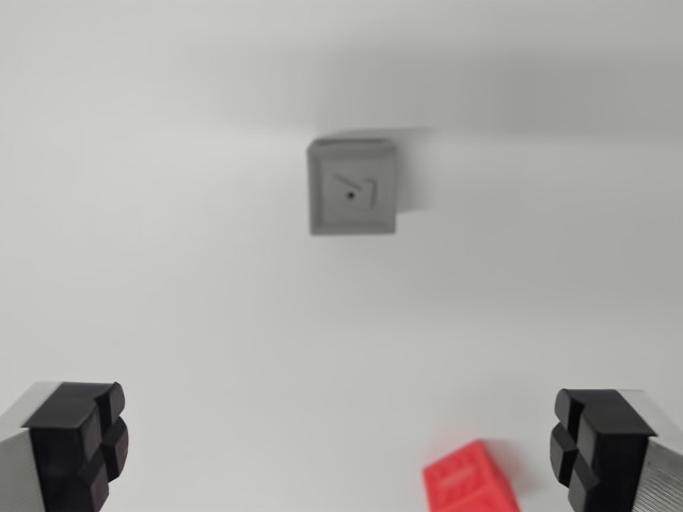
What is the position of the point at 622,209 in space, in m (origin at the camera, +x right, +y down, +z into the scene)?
(0.191, -0.034, 0.382)

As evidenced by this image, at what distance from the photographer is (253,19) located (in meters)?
0.351

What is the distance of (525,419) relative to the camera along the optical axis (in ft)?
1.411

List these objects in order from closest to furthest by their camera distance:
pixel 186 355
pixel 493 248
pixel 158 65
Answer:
pixel 158 65 → pixel 493 248 → pixel 186 355

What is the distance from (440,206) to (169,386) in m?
0.252

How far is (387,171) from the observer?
12.88 inches

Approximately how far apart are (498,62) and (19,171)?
13.23 inches

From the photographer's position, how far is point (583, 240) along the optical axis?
388mm

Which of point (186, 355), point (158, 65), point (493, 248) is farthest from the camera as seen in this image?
point (186, 355)

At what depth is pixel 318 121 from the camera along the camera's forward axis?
1.209 feet

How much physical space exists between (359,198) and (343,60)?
0.098 m

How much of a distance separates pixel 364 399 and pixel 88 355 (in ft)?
0.712

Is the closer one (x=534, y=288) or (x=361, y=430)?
(x=534, y=288)

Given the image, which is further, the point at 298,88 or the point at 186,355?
the point at 186,355

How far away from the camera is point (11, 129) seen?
1.222 feet

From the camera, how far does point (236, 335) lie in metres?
0.414

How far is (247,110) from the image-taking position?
14.46 inches

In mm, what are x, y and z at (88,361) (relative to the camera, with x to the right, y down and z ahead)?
(-203, 80, 422)

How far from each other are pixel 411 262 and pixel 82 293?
0.806 ft

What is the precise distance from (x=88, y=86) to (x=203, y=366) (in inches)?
8.50

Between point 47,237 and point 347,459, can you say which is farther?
point 347,459

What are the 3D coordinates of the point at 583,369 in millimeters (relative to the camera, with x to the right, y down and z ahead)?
(179, 86, 417)

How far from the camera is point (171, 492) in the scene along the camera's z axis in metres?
0.457
